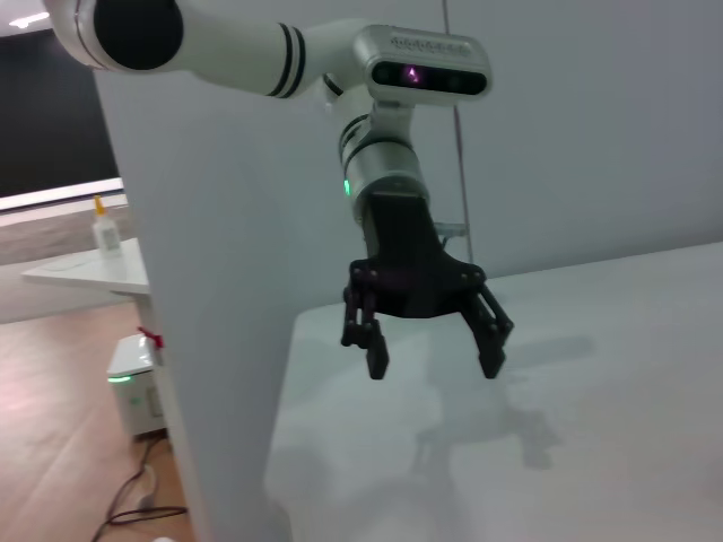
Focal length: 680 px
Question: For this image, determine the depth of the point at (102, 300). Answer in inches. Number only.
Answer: 140.0

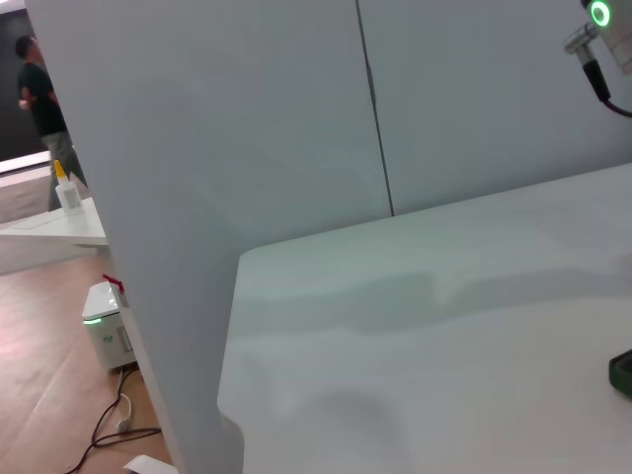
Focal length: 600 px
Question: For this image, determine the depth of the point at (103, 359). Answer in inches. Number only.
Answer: 81.8

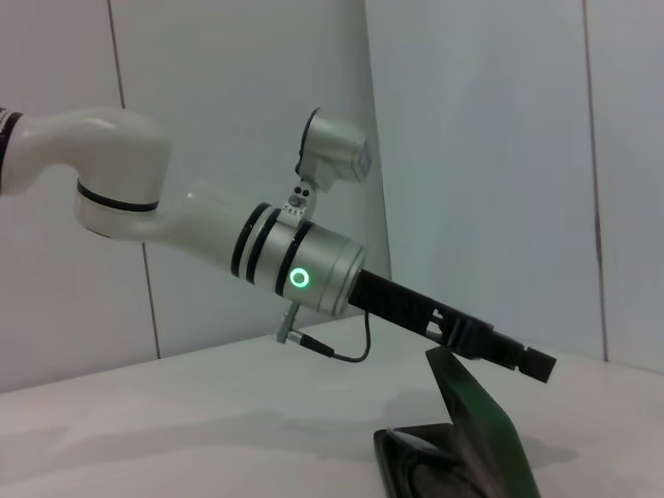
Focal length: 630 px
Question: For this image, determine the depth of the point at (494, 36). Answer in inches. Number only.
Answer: 28.3

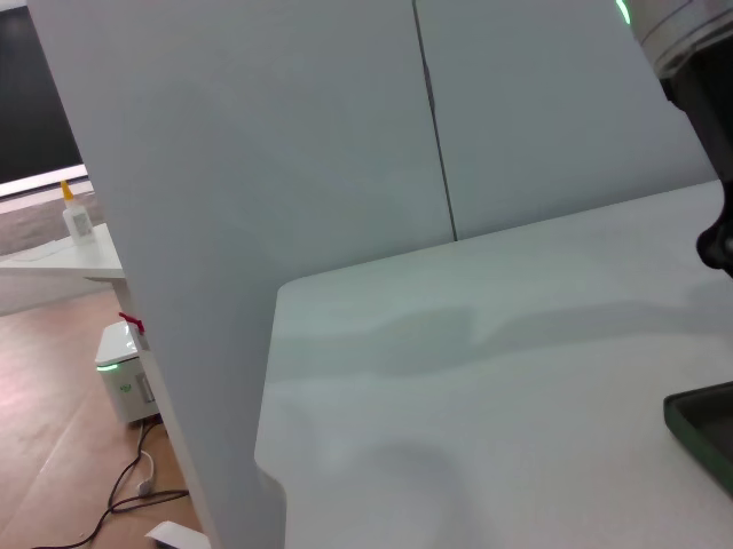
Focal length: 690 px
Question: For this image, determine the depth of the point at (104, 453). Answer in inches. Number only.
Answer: 77.8

